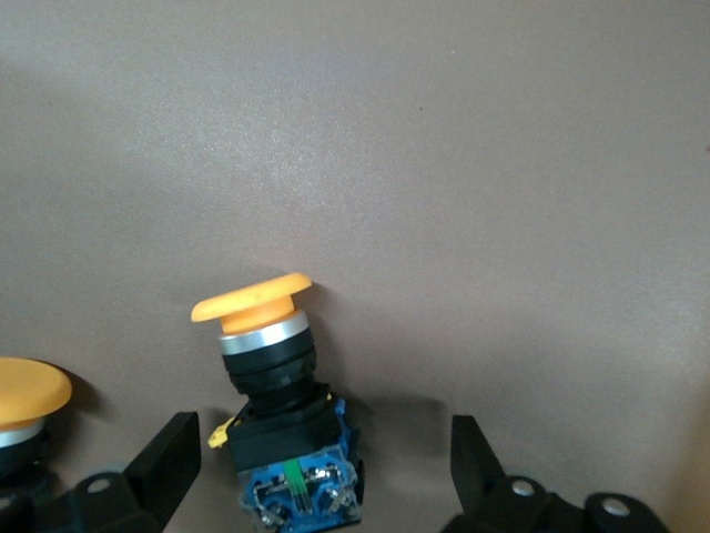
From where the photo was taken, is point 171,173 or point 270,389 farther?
point 171,173

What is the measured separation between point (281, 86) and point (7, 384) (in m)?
0.138

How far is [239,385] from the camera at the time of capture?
0.131 meters

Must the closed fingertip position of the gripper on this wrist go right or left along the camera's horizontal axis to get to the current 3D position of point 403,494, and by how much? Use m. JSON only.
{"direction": "right", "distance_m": 0.027}

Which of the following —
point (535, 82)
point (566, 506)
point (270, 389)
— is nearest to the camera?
point (566, 506)

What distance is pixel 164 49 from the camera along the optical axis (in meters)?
0.160

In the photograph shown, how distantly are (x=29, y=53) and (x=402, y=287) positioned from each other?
167 mm

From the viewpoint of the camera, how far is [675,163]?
0.149 meters

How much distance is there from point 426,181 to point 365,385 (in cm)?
7.7

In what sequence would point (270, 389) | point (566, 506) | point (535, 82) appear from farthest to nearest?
point (535, 82)
point (270, 389)
point (566, 506)

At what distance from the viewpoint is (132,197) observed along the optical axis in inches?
6.30

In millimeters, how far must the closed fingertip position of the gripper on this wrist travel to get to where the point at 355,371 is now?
26

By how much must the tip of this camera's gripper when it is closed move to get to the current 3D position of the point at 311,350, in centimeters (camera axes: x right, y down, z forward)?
(-0.4, -3.4, -2.9)

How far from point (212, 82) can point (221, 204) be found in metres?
0.046

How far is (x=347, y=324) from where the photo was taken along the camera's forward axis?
15.5 cm

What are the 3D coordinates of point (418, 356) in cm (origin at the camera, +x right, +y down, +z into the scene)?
(2.2, 3.2, 15.4)

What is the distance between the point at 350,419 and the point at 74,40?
0.577 feet

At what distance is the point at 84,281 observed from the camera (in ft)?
0.528

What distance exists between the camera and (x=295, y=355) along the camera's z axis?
0.129 m

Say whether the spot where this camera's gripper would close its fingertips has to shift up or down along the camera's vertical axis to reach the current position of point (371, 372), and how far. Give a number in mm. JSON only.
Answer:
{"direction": "up", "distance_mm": 22}

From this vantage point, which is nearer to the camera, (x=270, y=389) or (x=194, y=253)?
(x=270, y=389)

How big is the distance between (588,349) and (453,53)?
11.6 centimetres

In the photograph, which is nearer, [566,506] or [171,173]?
[566,506]

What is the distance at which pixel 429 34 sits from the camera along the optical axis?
154 mm

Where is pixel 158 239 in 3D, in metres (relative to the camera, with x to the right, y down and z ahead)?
(-0.074, -0.011, 0.159)

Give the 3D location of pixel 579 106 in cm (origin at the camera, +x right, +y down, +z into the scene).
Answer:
(7.9, -5.7, 15.1)

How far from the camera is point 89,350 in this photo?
16.1 cm
